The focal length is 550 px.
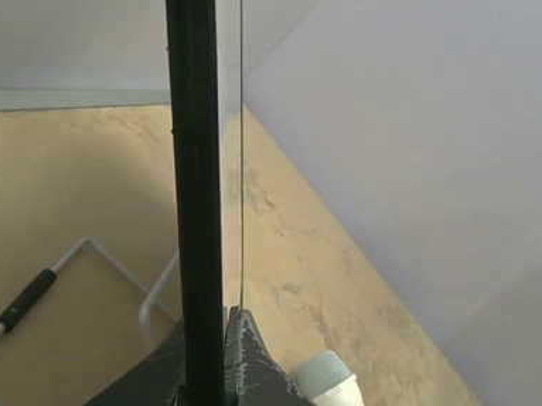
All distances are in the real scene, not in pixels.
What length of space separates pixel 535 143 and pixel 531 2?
19.3cm

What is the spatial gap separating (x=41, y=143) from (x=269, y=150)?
0.43m

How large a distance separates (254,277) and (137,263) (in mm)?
154

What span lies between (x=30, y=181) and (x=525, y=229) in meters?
0.70

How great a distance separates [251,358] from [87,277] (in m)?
0.29

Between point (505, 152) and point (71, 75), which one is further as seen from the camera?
point (505, 152)

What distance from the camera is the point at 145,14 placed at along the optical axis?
1.688 feet

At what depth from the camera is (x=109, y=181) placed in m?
0.46

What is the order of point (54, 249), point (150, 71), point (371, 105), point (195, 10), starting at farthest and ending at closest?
1. point (371, 105)
2. point (150, 71)
3. point (54, 249)
4. point (195, 10)

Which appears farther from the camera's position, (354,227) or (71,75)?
(354,227)

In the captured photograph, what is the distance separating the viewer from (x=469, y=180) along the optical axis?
837mm

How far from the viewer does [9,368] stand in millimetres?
281

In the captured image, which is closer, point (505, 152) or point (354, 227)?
point (505, 152)

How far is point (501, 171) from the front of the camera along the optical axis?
822 millimetres

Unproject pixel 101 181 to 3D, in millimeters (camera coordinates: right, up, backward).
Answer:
(-140, 17, -448)

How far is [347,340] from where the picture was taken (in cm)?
61.9

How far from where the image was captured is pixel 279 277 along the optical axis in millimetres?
585

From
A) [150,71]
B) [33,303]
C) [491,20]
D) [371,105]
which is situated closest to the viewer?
[33,303]

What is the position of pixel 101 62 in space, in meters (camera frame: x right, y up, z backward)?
(-0.163, 0.134, -0.528)

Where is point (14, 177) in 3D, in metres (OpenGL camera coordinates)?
(-0.177, 0.017, -0.374)

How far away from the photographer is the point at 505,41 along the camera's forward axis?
31.21 inches

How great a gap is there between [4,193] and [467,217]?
681 millimetres

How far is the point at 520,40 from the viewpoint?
2.580 feet
